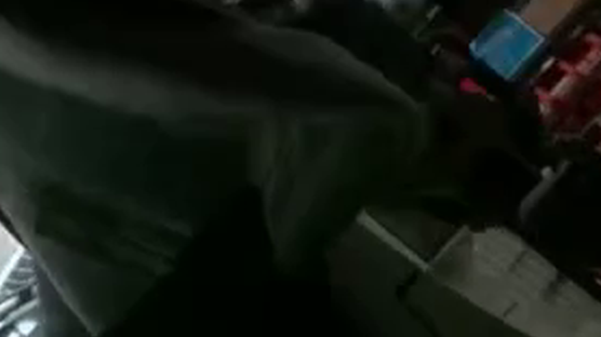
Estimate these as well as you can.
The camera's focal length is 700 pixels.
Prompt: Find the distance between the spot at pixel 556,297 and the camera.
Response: I'd estimate 117.8 in.

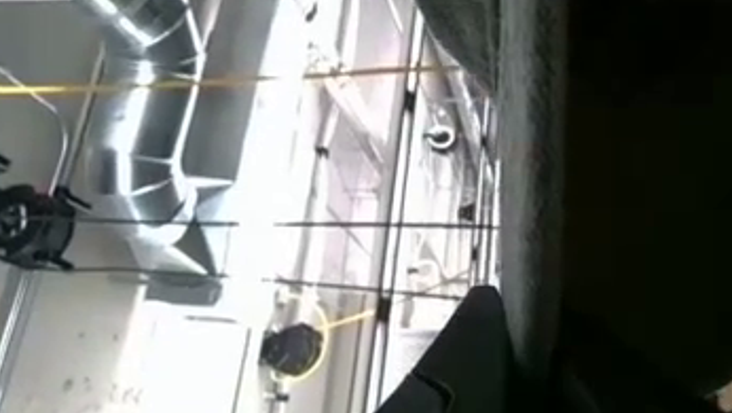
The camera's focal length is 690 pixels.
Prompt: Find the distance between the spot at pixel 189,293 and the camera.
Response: I'd estimate 105.3 in.

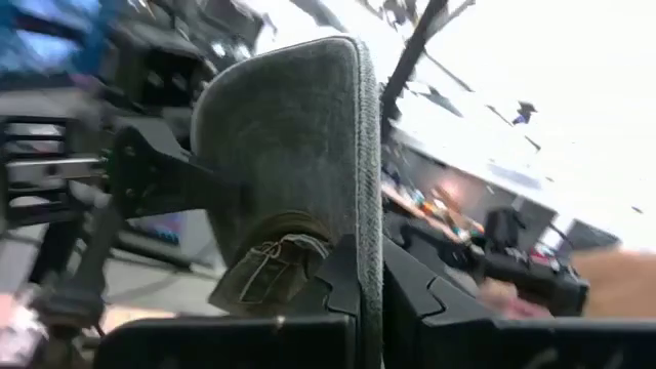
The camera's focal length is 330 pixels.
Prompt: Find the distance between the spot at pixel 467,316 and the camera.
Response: I'd estimate 2.2 in.

